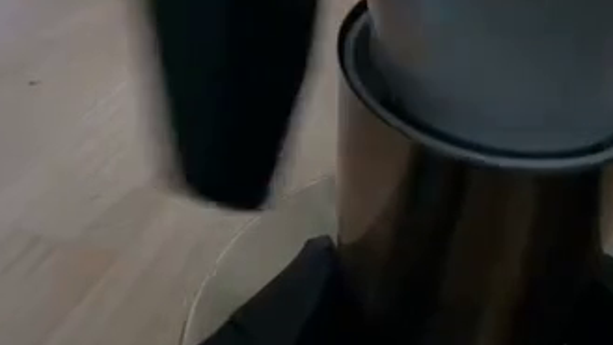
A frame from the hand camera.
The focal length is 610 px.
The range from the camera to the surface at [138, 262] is 145 millimetres.
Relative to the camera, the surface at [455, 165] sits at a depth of 63 millimetres.
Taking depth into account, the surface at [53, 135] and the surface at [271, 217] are 76 millimetres apart.
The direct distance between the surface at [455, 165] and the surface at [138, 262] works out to 101 millimetres.
